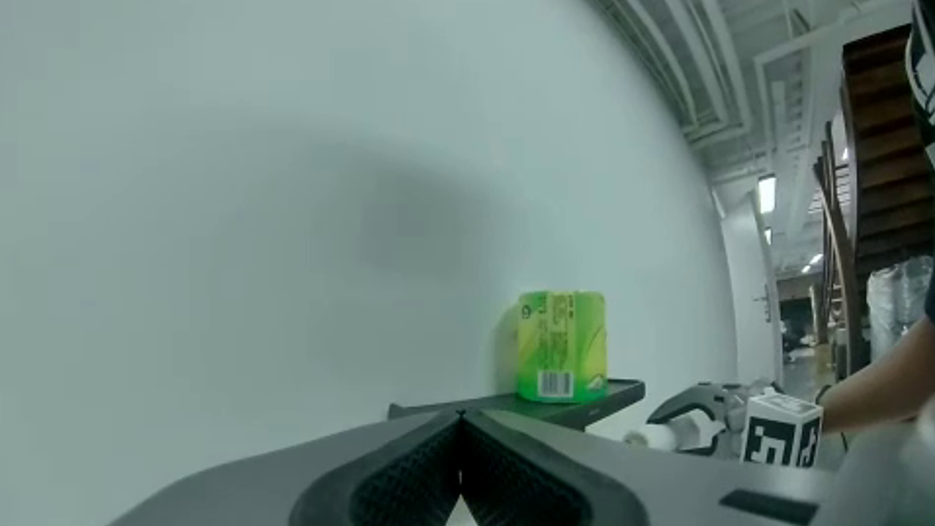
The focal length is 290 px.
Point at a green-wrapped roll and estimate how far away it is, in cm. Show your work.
Position in the image: (562, 345)
Edge pixels: (517, 347), (605, 347)
Span in the image = 605 - 517 = 88 px
Actual span ~ 8.4 cm
Depth = focal length * actual span / span in the image = 290 * 8.4 / 88 = 27.7 cm
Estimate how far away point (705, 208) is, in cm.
166.7
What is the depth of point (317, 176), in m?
0.218
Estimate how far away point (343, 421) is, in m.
0.199
